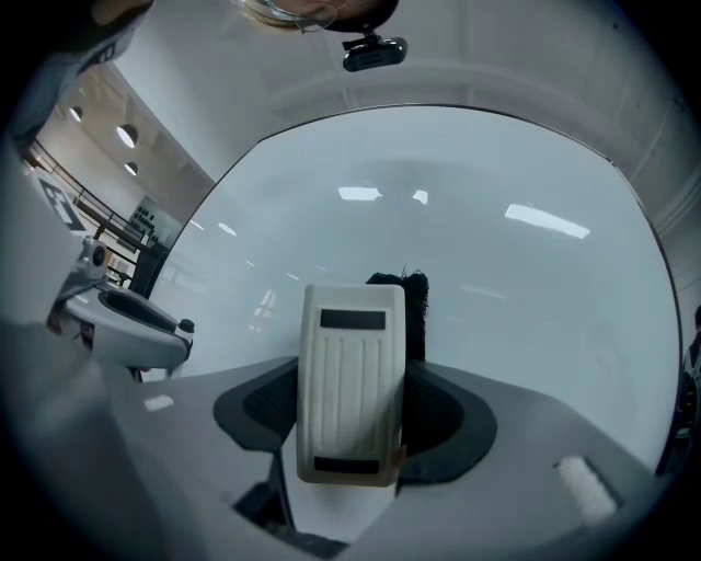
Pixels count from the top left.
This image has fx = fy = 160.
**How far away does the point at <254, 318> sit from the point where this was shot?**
around 16.1 centimeters

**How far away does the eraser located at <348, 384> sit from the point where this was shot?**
around 7.3 centimeters

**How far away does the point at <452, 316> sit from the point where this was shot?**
around 10.7 centimeters

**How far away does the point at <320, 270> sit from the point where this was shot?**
around 15.7 centimeters

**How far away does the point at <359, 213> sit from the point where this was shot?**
around 16.9 centimeters

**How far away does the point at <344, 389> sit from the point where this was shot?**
around 7.2 centimeters

